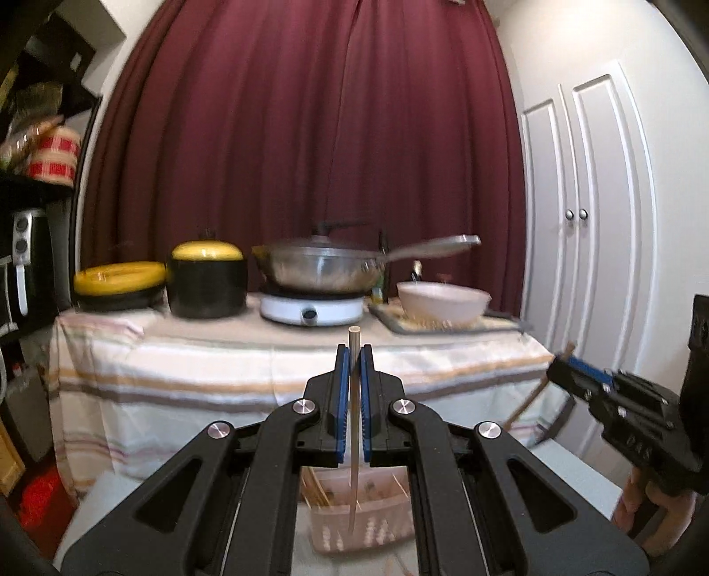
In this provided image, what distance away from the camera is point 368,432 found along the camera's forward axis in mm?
75

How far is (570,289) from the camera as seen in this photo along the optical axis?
78.7 centimetres

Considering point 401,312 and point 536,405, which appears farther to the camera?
point 401,312

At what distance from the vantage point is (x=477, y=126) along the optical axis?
89.8 centimetres

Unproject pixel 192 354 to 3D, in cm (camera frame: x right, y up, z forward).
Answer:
(-29.7, -12.4, 42.8)

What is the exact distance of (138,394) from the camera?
366 millimetres

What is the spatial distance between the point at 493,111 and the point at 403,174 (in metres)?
0.492

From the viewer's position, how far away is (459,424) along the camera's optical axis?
1.631 ft

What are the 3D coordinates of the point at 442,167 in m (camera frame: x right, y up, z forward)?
(0.343, 0.466, 0.962)

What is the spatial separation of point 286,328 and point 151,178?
79.2 centimetres

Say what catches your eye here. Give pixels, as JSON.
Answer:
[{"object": "perforated basket", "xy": [364, 527]}]

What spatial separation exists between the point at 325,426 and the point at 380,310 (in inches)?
26.47

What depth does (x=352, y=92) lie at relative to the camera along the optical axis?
2.737 feet

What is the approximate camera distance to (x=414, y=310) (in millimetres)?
604

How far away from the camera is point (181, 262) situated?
0.511 meters

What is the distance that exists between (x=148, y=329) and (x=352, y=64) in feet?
3.608

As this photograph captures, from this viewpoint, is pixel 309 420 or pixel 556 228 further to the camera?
pixel 556 228

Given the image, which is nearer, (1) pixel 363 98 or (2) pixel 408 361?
(2) pixel 408 361
